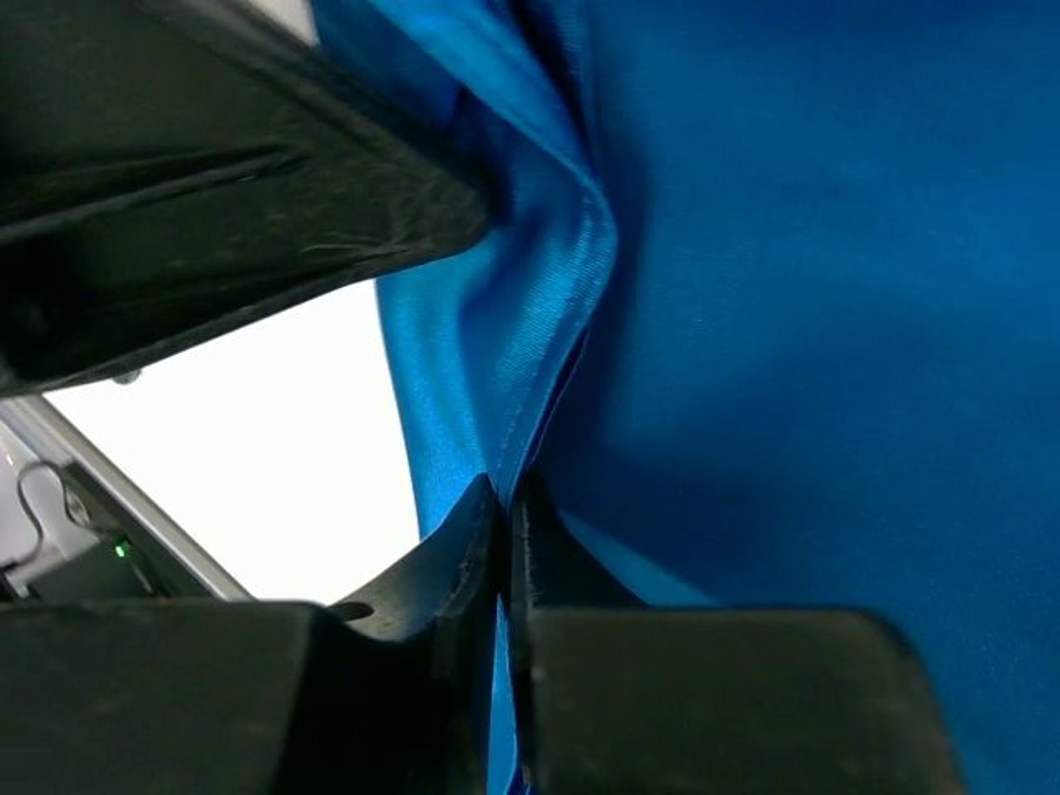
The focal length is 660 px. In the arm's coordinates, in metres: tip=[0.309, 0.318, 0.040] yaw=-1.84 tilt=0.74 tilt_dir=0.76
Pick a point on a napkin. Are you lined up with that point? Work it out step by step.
Napkin: at (795, 332)
Where the gripper would land if lowered straight down: (511, 486)
Error right in the image ≈ 0.055 m
Error up in the image ≈ 0.052 m
Image right, in the arm's axes = (cos(yaw), sin(yaw)) = (cos(-1.84), sin(-1.84)) = (-0.266, -0.964)
Image up, in the arm's axes = (-sin(yaw), cos(yaw)) = (0.964, -0.266)
Move = error right × image right + error up × image up = 0.055 × (-0.266, -0.964) + 0.052 × (0.964, -0.266) = (0.035, -0.067) m
Goal = tip + move = (0.309, 0.318) + (0.035, -0.067) = (0.344, 0.251) m
Distance to move = √(0.035² + (-0.067)²) = 0.076 m
Lined up (within 0.02 m)? 0.076 ≥ 0.02, so no
